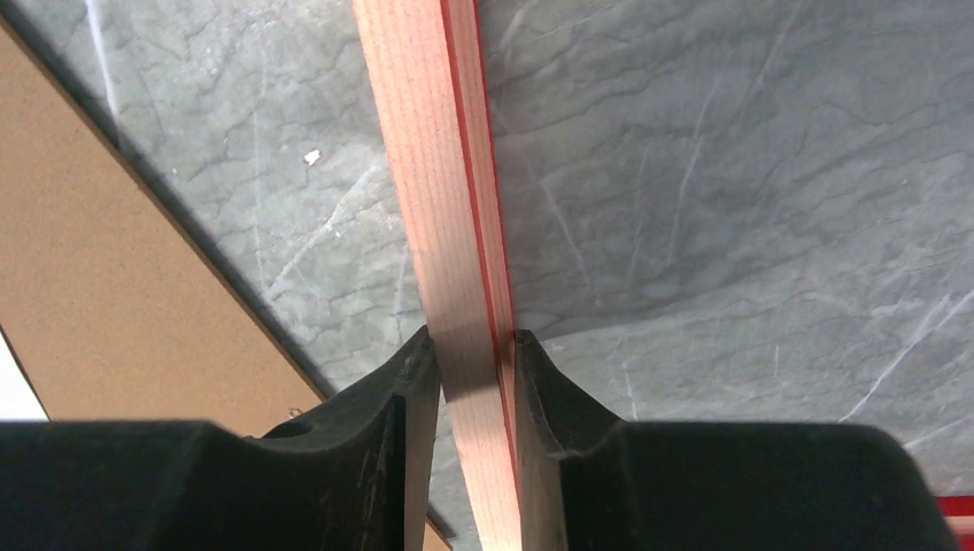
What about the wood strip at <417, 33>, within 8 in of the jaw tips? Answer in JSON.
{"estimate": true}
